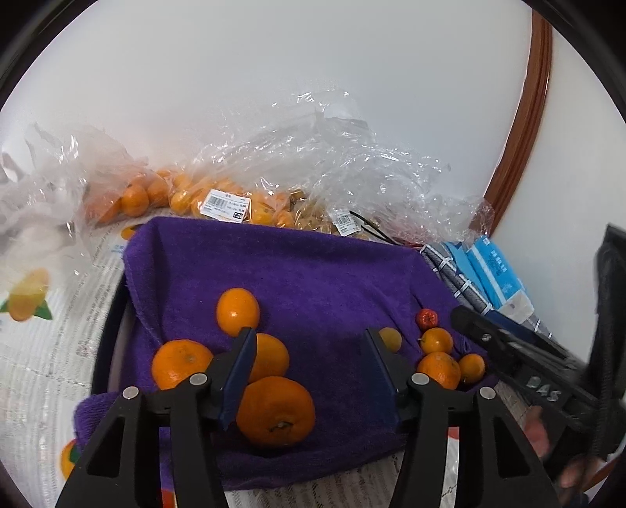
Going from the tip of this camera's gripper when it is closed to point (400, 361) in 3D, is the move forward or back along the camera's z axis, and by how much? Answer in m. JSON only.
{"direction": "back", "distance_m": 0.044}

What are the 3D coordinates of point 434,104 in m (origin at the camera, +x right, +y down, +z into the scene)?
(0.245, -0.327, 0.336)

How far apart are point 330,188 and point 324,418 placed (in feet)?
0.973

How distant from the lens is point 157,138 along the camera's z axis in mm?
268

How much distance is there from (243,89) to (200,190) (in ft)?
0.544

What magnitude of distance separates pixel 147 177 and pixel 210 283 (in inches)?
7.82

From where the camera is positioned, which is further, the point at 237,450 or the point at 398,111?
the point at 398,111

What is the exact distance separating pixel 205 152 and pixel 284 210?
0.477 ft

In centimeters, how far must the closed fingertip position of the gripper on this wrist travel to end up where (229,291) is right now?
6.8

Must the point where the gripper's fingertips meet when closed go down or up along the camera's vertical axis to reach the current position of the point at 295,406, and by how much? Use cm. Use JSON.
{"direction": "down", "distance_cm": 3.2}

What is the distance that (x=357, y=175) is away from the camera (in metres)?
0.355

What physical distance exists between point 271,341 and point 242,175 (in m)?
0.239

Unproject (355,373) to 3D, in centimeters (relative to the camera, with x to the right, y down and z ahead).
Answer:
(3.6, 7.9, 17.2)

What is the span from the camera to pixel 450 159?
1.393ft

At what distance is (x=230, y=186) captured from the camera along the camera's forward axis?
11.17 inches

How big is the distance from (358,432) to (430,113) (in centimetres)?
51.3

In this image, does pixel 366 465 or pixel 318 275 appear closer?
pixel 366 465

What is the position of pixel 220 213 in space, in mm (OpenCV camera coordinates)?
(-106, -69, 268)

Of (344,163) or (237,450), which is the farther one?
(344,163)

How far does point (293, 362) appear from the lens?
164mm

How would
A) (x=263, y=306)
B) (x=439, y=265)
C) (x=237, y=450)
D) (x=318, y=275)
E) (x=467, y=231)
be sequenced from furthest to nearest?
(x=467, y=231)
(x=439, y=265)
(x=318, y=275)
(x=263, y=306)
(x=237, y=450)

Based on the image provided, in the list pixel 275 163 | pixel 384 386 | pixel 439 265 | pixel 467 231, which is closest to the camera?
pixel 384 386

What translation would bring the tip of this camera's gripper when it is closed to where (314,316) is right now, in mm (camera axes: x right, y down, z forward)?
(6, 4, 76)

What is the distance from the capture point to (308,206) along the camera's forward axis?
1.039 feet

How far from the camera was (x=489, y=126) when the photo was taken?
37.8 centimetres

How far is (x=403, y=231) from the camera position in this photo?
0.358m

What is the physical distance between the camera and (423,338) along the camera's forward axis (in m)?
0.205
